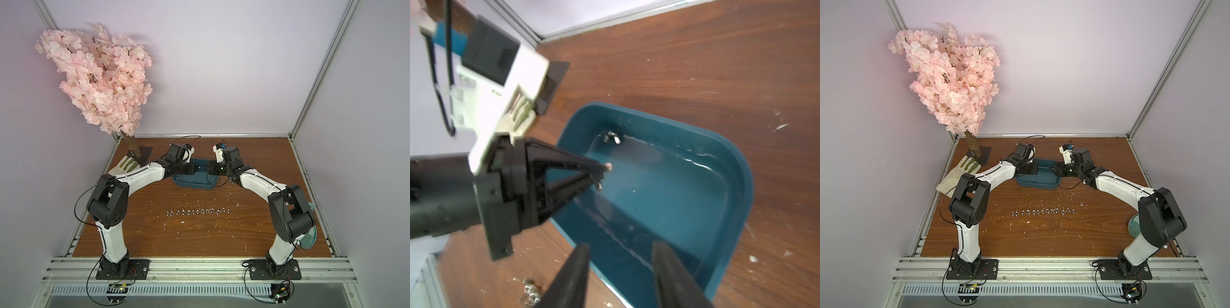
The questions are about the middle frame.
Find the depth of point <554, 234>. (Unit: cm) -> Depth: 30.6 centimeters.
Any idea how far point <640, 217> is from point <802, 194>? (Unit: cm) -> I get 16.5 centimeters.
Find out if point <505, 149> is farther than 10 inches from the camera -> no
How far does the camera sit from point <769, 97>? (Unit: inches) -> Looks like 8.1 inches.
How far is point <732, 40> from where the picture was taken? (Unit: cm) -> 25.3 centimeters or so.
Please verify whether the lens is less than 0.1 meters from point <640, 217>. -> no
